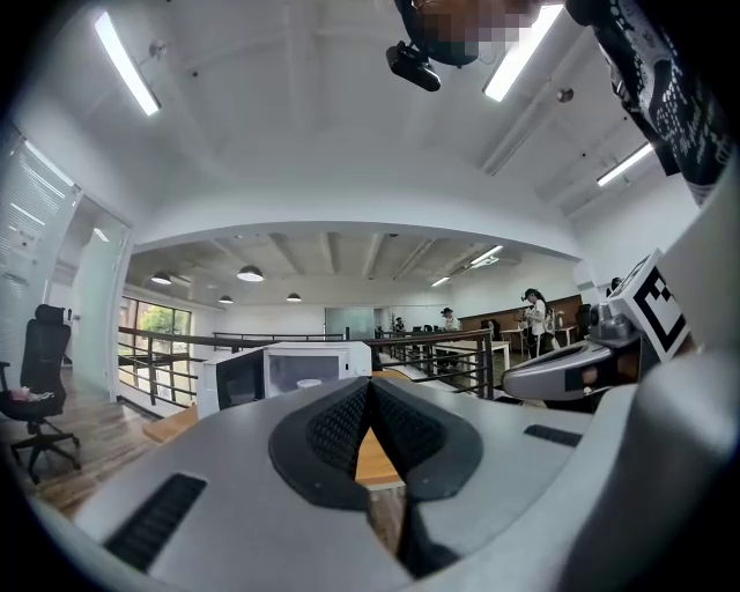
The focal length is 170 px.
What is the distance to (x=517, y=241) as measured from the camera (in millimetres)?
1945

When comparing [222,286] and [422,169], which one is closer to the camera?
[422,169]

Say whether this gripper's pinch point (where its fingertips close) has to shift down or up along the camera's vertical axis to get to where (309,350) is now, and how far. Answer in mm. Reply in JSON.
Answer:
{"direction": "down", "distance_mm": 161}

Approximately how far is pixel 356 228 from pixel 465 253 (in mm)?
4110

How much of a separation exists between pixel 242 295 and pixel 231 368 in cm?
600.7

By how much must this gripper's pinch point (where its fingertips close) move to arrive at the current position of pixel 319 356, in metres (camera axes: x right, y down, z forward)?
(-0.201, 0.194, 0.543)

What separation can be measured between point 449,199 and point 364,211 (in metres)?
1.12

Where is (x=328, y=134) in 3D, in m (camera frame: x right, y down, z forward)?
(-0.533, -2.144, 1.825)

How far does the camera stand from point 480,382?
1.64 metres

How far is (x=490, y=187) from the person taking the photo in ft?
6.90

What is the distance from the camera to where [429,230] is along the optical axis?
182.6cm

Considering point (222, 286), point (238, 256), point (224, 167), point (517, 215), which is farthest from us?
point (222, 286)

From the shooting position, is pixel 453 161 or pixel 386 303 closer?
pixel 453 161

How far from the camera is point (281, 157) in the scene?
1736 millimetres

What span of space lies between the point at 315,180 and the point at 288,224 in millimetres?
615

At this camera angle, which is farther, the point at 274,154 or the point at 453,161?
the point at 453,161

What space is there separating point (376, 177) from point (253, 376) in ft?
7.11

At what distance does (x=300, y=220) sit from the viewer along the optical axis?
1.58 meters

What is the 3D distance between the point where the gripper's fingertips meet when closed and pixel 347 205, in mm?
1865

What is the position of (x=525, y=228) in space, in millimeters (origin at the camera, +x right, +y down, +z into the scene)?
(2406, -1013, 2050)

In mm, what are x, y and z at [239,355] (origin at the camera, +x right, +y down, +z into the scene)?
(-341, 163, 387)

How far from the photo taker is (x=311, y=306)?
5.41 m

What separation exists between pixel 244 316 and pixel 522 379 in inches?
248.09

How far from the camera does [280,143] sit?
1.77 m

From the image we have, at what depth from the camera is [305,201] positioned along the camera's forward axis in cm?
163.5

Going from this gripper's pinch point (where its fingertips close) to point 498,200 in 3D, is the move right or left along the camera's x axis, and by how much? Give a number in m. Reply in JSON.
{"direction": "right", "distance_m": 1.946}

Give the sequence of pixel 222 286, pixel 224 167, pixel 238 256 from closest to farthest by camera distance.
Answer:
pixel 224 167 → pixel 238 256 → pixel 222 286
